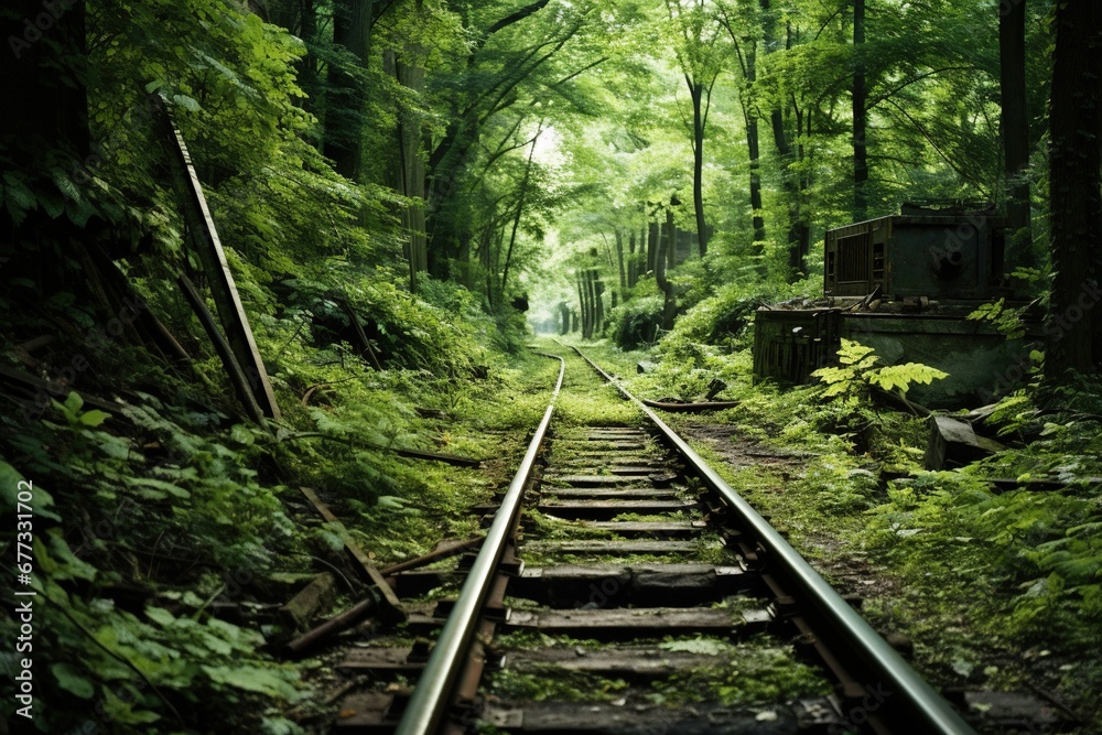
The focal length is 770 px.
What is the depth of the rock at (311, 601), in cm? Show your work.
Edges: (286, 621), (334, 577)
True size ≈ 30.3 cm
Size in pixels = √((334 - 286)² + (621 - 577)²) = 65 px
Depth = focal length × true size / size in pixels = 770 × 30.3 / 65 = 358.9 cm
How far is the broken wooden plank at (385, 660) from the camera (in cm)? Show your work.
Edges: (336, 662), (425, 661)
True size ≈ 36.1 cm
Size in pixels = √((425 - 336)² + (662 - 661)²) = 89 px
Depth = focal length × true size / size in pixels = 770 × 36.1 / 89 = 312.3 cm
